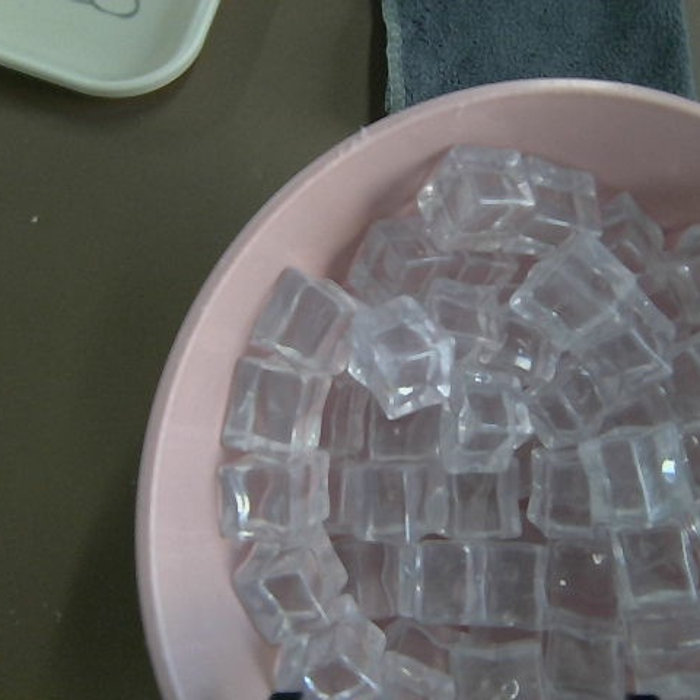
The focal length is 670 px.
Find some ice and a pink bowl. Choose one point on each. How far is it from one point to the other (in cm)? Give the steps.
Ice: at (403, 356), depth ≈ 18.6 cm
Pink bowl: at (694, 164), depth ≈ 17.8 cm
Difference across the image ≈ 9.2 cm
Depth difference = 18.6 − 17.8 = 0.8 cm
Straight-line distance = √(difference across the image² + depth difference²) = √(9.2² + 0.8²) = 9.2 cm
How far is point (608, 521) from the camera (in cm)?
19.3
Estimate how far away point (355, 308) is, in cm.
18.6
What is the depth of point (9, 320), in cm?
23.2
